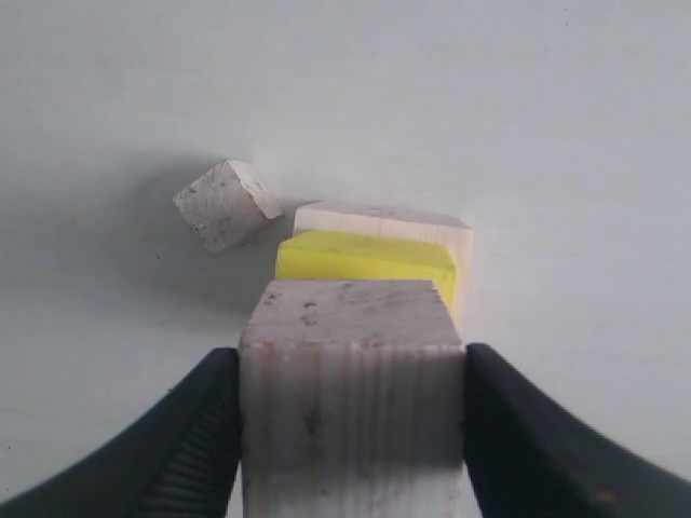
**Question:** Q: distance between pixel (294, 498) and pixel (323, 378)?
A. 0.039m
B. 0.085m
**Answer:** A.

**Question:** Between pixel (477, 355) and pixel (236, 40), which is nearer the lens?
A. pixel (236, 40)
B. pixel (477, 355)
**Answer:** B.

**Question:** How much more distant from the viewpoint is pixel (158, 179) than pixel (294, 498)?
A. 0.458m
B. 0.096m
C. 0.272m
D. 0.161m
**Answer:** C.

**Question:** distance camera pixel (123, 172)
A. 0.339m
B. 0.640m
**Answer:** A.

